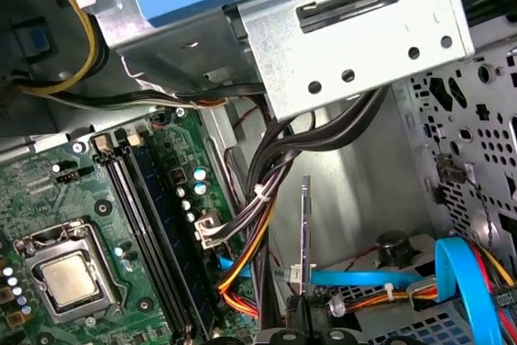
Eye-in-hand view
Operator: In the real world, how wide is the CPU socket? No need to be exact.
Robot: 5 cm
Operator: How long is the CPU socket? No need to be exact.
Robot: 7 cm
